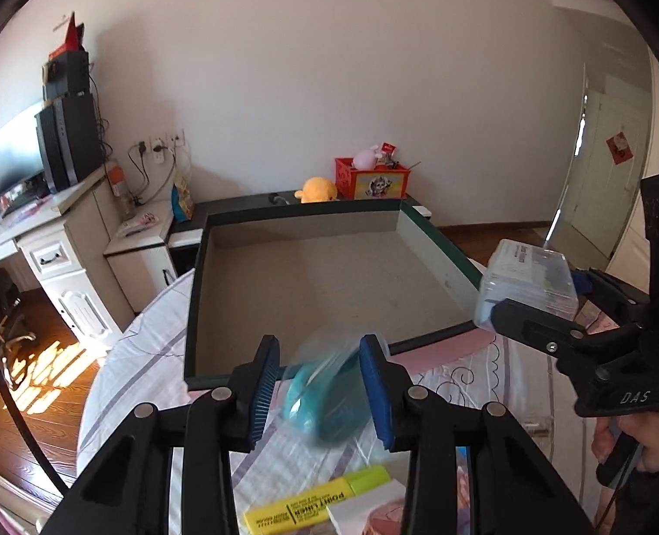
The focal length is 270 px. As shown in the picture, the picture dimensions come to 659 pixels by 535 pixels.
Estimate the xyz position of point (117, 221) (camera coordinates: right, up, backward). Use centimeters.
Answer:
(-96.3, 21.8, -92.4)

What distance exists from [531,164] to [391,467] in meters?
2.60

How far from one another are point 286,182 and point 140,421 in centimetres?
136.2

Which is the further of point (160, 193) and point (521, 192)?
point (521, 192)

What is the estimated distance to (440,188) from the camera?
163.7cm

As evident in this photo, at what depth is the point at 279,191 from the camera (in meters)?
1.33

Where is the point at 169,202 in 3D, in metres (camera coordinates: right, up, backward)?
(-0.754, 0.315, -1.082)

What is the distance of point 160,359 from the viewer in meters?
0.21

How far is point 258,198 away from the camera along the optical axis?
123.3 cm

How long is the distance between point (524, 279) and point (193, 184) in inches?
53.29

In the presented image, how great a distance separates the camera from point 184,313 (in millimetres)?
258

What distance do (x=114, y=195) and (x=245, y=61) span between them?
0.85 meters

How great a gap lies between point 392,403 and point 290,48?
1348 millimetres

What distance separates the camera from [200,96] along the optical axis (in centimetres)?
91.5

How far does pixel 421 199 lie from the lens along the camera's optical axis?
1.64 metres

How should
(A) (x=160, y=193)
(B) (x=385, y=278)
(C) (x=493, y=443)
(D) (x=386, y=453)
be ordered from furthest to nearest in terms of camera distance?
(A) (x=160, y=193) > (B) (x=385, y=278) > (D) (x=386, y=453) > (C) (x=493, y=443)

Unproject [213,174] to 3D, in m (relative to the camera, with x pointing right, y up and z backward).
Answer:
(-0.556, 0.456, -1.159)

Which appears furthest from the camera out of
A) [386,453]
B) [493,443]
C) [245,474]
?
[386,453]

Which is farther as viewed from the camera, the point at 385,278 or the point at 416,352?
the point at 385,278

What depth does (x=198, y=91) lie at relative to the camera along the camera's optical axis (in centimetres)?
89.4

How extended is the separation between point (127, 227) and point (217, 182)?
0.49 metres

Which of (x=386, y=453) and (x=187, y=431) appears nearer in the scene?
(x=187, y=431)

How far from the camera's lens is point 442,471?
0.04m
